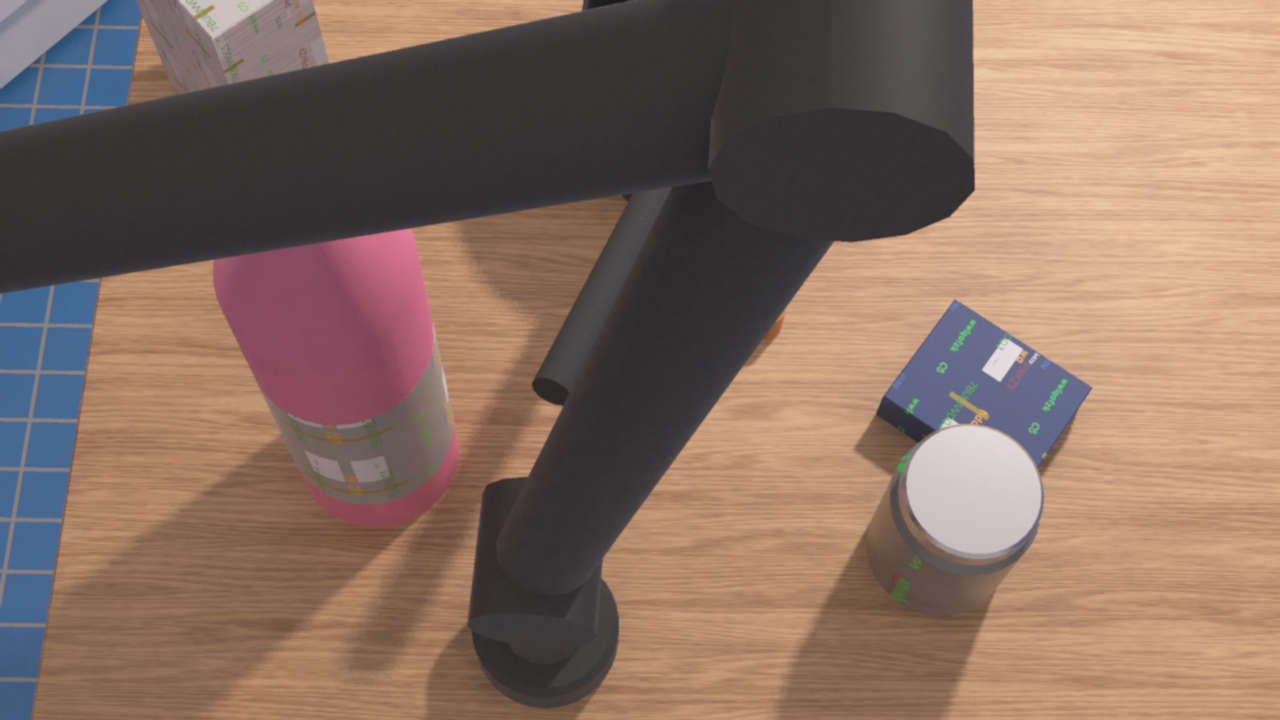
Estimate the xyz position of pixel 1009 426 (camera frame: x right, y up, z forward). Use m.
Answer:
(0.203, -0.037, 0.918)

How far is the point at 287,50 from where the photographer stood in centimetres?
89.7

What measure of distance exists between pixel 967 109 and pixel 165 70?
77.6 centimetres

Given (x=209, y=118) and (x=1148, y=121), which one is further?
(x=1148, y=121)

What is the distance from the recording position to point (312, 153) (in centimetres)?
40.6

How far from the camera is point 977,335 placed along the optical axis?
94.0 cm

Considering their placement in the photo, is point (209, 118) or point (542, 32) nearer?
point (542, 32)

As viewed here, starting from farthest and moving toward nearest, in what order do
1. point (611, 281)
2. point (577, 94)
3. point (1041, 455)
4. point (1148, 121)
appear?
1. point (1148, 121)
2. point (1041, 455)
3. point (611, 281)
4. point (577, 94)

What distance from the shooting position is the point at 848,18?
34.8cm

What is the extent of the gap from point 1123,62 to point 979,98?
97mm

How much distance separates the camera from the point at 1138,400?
37.66 inches

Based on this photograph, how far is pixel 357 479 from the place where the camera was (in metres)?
0.842

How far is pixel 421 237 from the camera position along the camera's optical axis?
987 mm

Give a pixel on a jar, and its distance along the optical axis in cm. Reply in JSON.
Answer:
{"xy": [955, 519], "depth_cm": 81.5}

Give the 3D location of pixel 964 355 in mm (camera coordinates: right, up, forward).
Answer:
(182, 3, 934)

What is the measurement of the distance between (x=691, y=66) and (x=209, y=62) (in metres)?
0.579

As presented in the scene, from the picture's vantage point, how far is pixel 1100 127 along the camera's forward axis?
1029 mm

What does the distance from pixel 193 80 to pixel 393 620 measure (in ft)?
1.086
